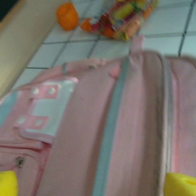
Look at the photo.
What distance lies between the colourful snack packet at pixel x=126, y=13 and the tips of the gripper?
Distance is 439mm.

